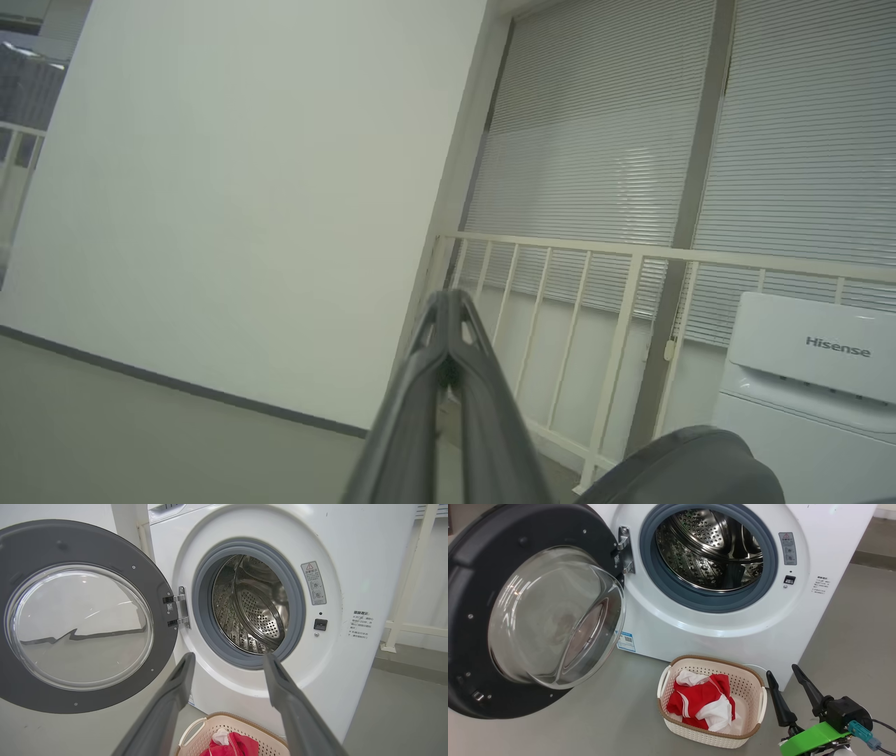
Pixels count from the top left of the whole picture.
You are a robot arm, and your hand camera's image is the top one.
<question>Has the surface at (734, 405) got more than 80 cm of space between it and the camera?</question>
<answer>no</answer>
